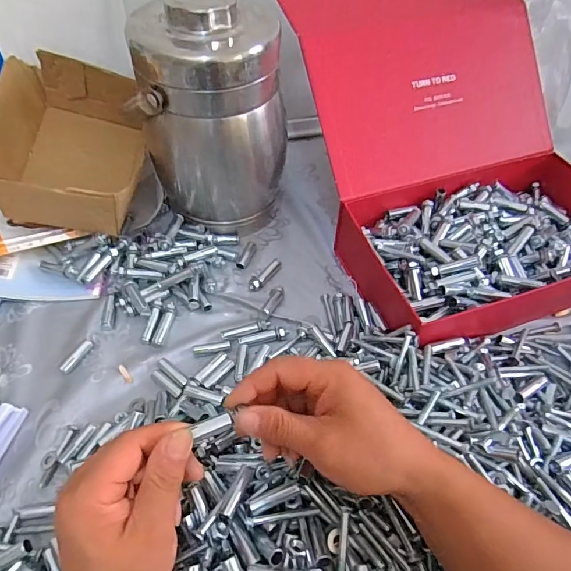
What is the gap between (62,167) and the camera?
0.551m

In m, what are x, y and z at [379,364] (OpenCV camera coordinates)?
(0.088, 0.075, 0.393)

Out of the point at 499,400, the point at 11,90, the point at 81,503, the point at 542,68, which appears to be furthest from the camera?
the point at 542,68

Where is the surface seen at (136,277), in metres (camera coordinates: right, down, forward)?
(-0.171, -0.007, 0.494)

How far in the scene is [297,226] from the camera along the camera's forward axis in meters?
0.574

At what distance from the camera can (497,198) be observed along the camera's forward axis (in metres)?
0.533

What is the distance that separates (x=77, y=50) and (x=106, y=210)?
0.750 ft

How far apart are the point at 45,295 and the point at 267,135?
0.311m

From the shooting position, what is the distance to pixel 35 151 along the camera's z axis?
0.546m

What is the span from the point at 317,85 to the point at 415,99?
12.1 cm

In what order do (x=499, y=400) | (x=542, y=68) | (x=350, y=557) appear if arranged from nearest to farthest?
1. (x=350, y=557)
2. (x=499, y=400)
3. (x=542, y=68)

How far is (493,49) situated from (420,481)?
1.694 feet

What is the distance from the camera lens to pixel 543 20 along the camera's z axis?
1.894 feet

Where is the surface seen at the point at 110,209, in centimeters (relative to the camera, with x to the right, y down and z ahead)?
(-19.1, -8.0, 48.0)

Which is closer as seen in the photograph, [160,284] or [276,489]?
[276,489]

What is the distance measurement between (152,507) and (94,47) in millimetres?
557

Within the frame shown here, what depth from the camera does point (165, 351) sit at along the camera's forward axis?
0.446 m

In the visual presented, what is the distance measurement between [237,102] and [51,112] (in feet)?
0.942

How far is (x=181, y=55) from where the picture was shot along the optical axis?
16.77 inches

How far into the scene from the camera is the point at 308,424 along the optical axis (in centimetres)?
26.6

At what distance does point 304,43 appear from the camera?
49.0 cm

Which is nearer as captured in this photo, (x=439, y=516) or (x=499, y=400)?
(x=439, y=516)

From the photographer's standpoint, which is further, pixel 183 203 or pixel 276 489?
pixel 183 203
